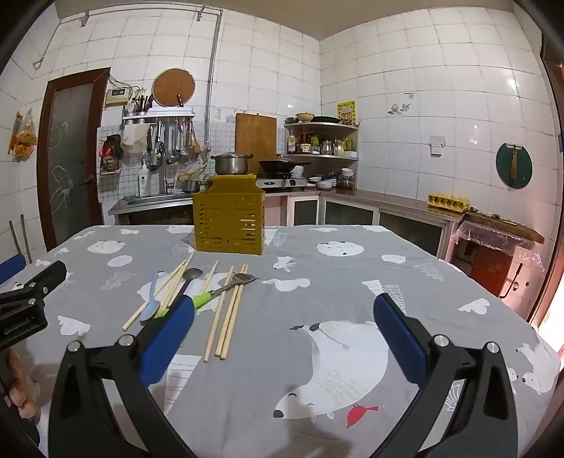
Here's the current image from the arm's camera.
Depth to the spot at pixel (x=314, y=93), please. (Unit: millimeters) 2176 millimeters
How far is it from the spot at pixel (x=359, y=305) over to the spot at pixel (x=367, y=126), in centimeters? 208.1 centimeters
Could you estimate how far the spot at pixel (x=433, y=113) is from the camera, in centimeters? 128.4 centimeters
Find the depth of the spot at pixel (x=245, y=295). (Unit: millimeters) 311 millimeters
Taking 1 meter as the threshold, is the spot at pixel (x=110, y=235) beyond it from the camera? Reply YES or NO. NO
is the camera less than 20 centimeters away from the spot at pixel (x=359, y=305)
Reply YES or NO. NO
